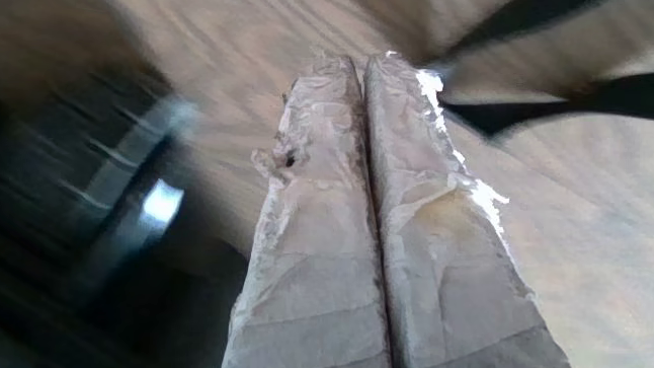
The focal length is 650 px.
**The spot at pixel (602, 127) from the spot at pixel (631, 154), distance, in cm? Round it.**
about 2 centimeters

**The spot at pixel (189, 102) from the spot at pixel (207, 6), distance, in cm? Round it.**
about 8 centimeters

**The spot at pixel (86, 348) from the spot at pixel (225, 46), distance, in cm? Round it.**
about 18 centimeters

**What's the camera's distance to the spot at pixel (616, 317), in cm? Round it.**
about 40 centimeters

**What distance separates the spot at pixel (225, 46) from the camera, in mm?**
about 370 millimeters

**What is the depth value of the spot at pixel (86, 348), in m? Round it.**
about 0.27 meters

